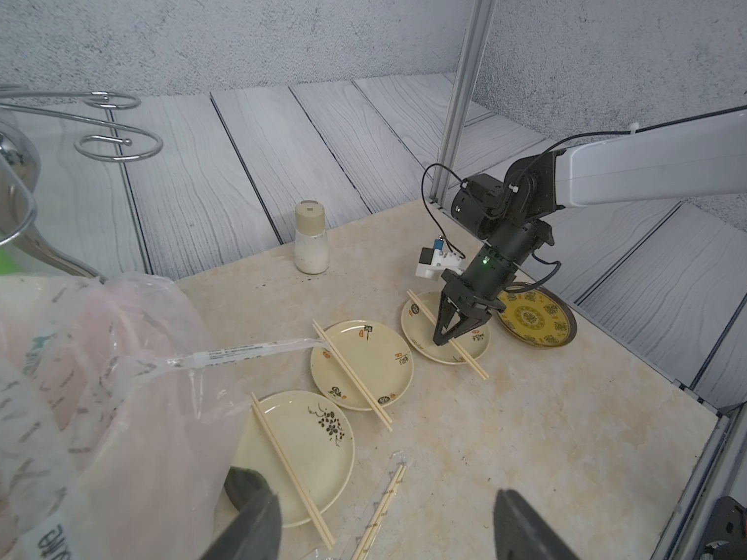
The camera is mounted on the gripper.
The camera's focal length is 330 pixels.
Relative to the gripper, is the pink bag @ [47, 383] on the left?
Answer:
Yes.
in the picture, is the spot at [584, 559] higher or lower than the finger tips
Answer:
Lower.
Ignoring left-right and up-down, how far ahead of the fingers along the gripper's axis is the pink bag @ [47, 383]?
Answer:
Approx. 3 inches.
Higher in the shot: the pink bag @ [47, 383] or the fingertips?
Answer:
The pink bag @ [47, 383].
